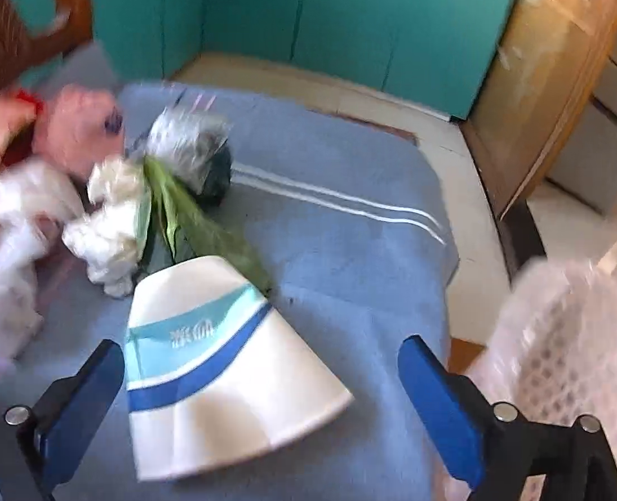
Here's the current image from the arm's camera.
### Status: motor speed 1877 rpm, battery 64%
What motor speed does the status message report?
1877 rpm

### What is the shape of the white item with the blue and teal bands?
A flattened, tapered fan shape

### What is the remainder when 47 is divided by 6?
The remainder is 5.

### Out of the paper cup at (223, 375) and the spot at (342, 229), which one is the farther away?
the spot at (342, 229)

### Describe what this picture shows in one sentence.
A gripper is held over a blue cloth-covered surface with a flattened paper cup, green leaves and crumpled litter on it, with teal cabinets behind and a whitish item with holes at the right.

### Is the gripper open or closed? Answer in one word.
Open

